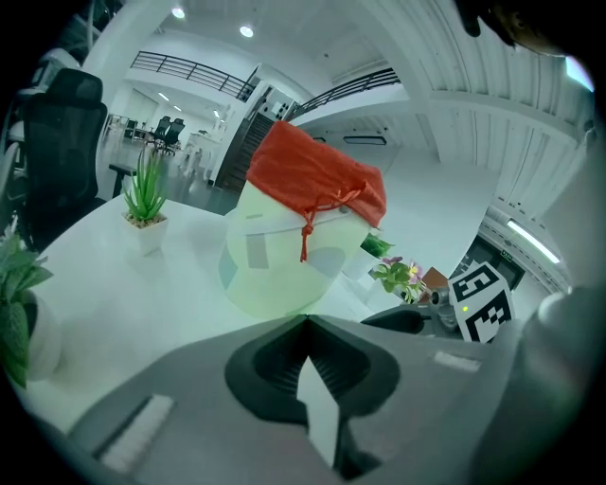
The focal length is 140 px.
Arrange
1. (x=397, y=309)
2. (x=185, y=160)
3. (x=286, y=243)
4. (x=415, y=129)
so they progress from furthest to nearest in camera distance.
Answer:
1. (x=185, y=160)
2. (x=415, y=129)
3. (x=397, y=309)
4. (x=286, y=243)

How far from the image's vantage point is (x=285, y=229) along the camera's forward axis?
0.117 m

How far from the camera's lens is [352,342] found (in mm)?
63

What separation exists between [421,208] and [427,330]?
8.365ft

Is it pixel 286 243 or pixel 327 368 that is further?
pixel 286 243

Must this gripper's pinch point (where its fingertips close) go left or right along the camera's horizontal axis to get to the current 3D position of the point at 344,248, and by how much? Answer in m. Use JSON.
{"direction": "right", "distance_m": 0.031}

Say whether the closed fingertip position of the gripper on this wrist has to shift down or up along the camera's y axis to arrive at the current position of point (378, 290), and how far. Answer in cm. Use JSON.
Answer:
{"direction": "down", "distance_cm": 5.4}

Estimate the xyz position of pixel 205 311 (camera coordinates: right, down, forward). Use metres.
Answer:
(-0.109, 0.074, 0.131)

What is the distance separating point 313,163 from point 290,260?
0.084 metres

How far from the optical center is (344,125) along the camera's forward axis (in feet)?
8.565

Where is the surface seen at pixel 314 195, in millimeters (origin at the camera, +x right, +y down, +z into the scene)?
(8, -37, 105)

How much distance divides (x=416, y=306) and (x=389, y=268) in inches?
4.88

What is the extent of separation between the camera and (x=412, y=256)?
75.58 inches

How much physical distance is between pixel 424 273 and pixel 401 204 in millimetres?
1200

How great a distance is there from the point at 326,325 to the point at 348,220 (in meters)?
0.085

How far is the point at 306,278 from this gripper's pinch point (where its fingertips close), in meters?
0.036

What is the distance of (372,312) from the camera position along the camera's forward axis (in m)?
0.298

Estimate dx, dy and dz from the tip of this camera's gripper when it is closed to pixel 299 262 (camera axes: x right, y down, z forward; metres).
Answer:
(-0.013, -0.036, 0.018)

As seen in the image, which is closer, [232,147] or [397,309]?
[397,309]

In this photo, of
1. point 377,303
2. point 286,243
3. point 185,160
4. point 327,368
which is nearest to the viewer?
point 327,368

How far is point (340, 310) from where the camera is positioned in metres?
0.255

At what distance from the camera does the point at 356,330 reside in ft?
0.251

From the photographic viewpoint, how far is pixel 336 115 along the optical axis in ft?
6.956

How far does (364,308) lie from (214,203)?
2060mm

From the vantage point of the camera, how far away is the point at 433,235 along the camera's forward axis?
5.627ft

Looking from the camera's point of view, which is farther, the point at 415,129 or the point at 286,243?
the point at 415,129

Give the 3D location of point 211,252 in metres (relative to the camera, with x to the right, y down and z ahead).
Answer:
(-0.155, 0.014, 0.213)
